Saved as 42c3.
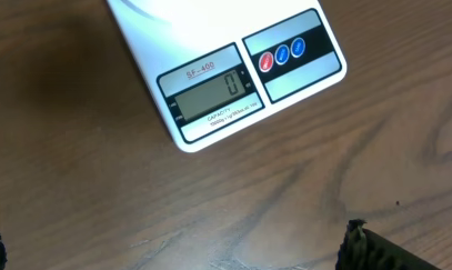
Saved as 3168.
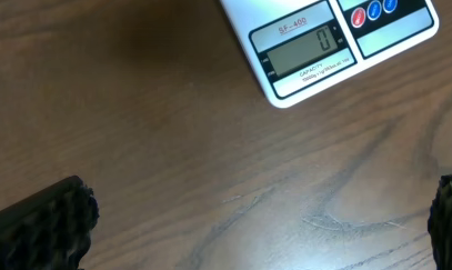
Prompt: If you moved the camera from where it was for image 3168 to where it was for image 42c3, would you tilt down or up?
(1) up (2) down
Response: 1

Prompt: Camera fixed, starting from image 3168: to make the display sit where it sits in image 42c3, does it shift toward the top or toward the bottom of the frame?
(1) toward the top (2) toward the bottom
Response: 2

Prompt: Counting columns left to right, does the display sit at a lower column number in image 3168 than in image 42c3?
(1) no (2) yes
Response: 1

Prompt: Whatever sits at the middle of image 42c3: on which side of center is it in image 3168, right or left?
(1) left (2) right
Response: 2

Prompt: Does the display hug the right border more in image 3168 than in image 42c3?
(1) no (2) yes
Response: 2

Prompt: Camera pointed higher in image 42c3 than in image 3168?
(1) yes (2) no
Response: 1

